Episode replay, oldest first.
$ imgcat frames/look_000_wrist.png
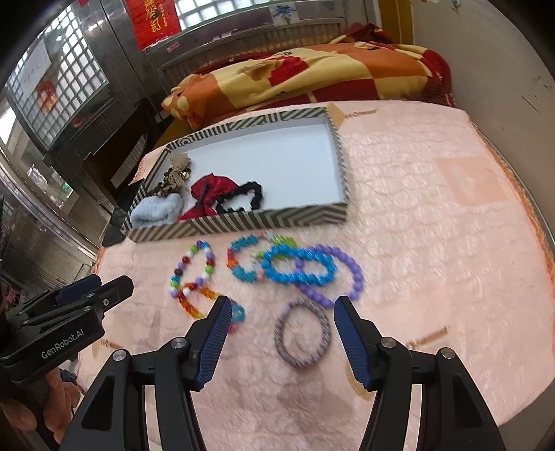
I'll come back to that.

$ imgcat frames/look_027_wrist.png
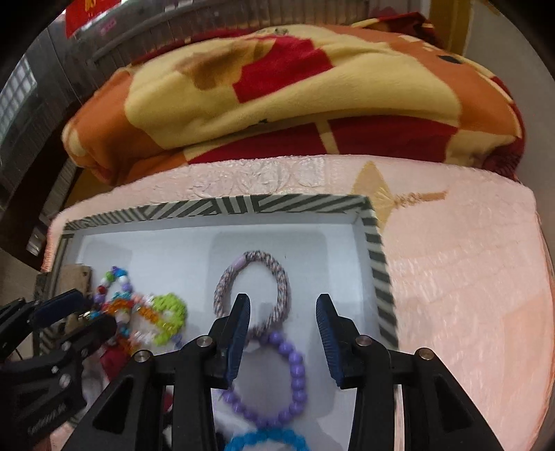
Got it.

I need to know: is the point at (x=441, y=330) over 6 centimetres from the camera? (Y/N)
Y
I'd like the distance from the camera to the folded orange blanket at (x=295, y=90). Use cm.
Around 13.7 centimetres
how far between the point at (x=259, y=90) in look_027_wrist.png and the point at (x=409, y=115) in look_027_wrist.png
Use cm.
Around 13.1 centimetres
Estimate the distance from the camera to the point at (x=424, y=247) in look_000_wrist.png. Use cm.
Around 19.2 centimetres
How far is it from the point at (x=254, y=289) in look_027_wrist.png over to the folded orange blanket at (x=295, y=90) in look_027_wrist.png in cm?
Around 15.7 centimetres
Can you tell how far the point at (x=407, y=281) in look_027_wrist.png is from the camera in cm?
Around 14.4 centimetres
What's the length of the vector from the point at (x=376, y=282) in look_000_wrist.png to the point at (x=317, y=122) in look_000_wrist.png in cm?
Around 28.8 centimetres
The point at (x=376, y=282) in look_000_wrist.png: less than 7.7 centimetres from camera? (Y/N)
N
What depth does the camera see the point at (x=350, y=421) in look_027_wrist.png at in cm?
Around 10.3 centimetres
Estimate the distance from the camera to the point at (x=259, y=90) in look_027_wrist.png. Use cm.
Around 14.3 centimetres
